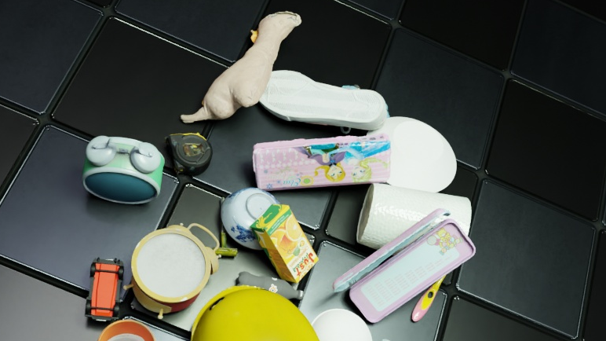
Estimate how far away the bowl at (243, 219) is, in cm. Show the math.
Edge pixels: (256, 187), (235, 242)
Physical span parallel to the image plane ≈ 9.7 cm
Span in pixels = √((256 − 235)² + (242 − 187)²) = 59 px
Focal length ≈ 720 px
Distance = focal length × physical span / span in pixels = 720 × 9.7 / 59 = 118.4 cm
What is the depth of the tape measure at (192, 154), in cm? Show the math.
Edge pixels: (168, 152), (212, 152)
Physical span parallel to the image plane ≈ 7.5 cm
Span in pixels = 212 − 168 = 44 px
Distance = focal length × physical span / span in pixels = 720 × 7.5 / 44 = 122.7 cm
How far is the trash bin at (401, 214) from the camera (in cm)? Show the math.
Edge pixels: (359, 212), (470, 229)
Physical span parallel to the image plane ≈ 18.8 cm
Span in pixels = √((470 − 359)² + (229 − 212)²) = 112 px
Distance = focal length × physical span / span in pixels = 720 × 18.8 / 112 = 120.9 cm
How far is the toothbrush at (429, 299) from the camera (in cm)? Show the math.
Edge pixels: (444, 276), (412, 321)
Physical span parallel to the image plane ≈ 9.6 cm
Span in pixels = √((444 − 412)² + (321 − 276)²) = 55 px
Distance = focal length × physical span / span in pixels = 720 × 9.6 / 55 = 125.7 cm
